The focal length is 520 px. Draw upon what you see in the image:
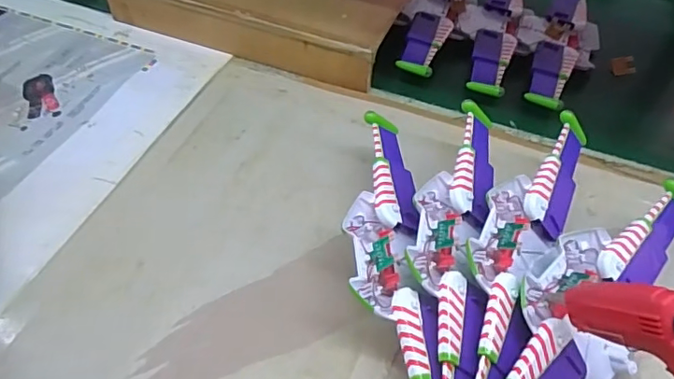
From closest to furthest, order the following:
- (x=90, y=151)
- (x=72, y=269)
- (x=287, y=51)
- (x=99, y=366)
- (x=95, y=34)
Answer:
(x=99, y=366)
(x=72, y=269)
(x=90, y=151)
(x=287, y=51)
(x=95, y=34)

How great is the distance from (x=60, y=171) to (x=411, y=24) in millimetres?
435

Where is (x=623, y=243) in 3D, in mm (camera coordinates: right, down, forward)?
(227, 42, 404)

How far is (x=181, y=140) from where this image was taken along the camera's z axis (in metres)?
0.558

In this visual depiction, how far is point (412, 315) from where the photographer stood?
1.247ft

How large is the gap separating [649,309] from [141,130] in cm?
49.0

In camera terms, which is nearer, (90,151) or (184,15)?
(90,151)

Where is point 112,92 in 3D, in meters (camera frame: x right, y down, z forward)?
(-0.253, -0.112, 0.605)

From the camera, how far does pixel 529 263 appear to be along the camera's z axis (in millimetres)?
427

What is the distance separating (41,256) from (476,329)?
0.366 metres

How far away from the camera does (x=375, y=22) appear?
0.600 meters

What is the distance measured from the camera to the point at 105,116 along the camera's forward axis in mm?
583

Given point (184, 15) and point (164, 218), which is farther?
point (184, 15)

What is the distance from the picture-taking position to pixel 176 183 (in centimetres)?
52.3

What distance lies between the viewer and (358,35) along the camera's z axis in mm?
583

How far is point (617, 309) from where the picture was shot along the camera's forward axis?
308 millimetres

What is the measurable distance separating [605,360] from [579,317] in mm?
89

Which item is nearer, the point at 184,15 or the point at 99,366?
the point at 99,366

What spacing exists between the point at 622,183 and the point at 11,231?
58.3cm

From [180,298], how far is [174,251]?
0.153 feet

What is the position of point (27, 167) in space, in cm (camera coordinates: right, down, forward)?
(-30.1, -2.4, 53.4)

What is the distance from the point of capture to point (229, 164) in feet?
1.761

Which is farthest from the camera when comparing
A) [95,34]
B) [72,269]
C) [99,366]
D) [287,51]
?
[95,34]
